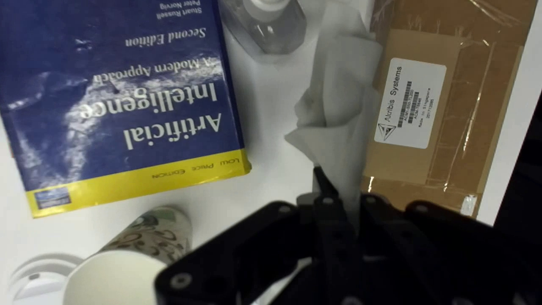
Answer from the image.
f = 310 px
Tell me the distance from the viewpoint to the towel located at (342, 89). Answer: 5.6in.
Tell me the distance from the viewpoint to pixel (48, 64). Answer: 9.5in.
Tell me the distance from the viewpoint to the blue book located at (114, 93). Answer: 9.9in.
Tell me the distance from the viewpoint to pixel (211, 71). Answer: 10.2in.
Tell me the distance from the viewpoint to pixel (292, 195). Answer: 13.3in.
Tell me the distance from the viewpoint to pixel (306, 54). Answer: 12.0in.
